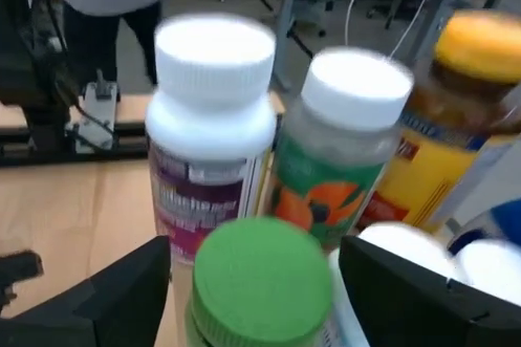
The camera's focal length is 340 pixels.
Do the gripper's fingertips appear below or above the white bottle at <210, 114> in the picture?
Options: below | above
below
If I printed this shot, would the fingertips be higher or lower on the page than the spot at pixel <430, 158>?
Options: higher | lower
lower
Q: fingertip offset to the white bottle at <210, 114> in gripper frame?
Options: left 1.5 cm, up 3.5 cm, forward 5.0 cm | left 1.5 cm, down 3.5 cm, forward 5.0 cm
left 1.5 cm, up 3.5 cm, forward 5.0 cm
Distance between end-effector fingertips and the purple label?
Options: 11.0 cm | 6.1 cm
6.1 cm
